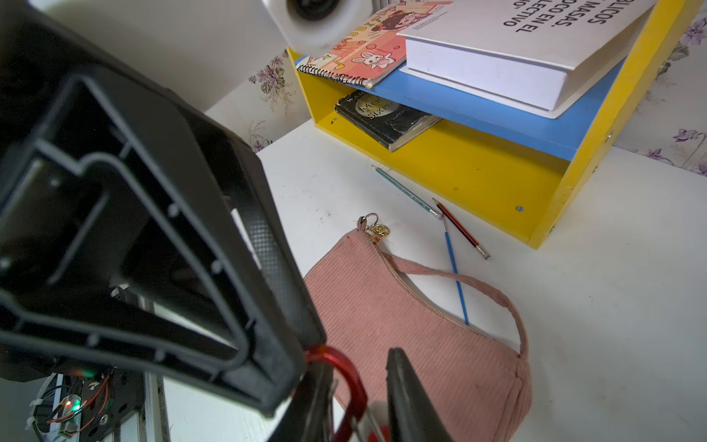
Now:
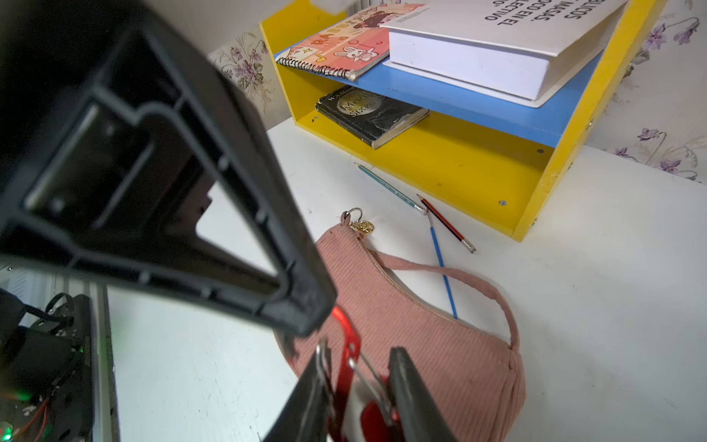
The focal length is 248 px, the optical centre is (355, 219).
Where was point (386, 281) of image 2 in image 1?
[400, 285]
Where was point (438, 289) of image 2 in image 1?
[451, 294]
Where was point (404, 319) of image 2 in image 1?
[416, 323]
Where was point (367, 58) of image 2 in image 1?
[384, 64]
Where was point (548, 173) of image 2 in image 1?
[564, 185]
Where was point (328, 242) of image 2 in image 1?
[345, 247]
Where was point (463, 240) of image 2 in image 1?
[477, 246]
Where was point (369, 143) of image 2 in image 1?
[386, 145]
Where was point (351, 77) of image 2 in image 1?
[368, 86]
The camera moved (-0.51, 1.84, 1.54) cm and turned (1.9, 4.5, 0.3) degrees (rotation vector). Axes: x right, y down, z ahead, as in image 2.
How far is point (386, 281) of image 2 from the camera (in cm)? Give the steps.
Match in image 1: (400, 285)
Lens distortion: small
Without the rotation = (400, 285) rotated by (-1.9, -4.5, -0.3) degrees = (381, 293)
Parallax in y = 293 - 281 = 12 px
Pixels from centre = 293 - 219 = 74 px
Depth = (focal length · move down - pixels from centre · move ahead) / parallax = (248 · 1.84 - 74 · 1.54) / 12 = (456.32 - 113.96) / 12 = 342.36 / 12 = 28.5 cm
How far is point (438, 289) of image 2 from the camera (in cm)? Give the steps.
Match in image 1: (451, 294)
Lens distortion: small
Without the rotation = (451, 294) rotated by (-1.9, -4.5, -0.3) degrees = (430, 300)
Parallax in y = 300 - 289 = 11 px
Pixels from centre = 300 - 219 = 81 px
Depth = (focal length · move down - pixels from centre · move ahead) / parallax = (248 · 1.84 - 81 · 1.54) / 11 = (456.32 - 124.74) / 11 = 331.58 / 11 = 30.1 cm
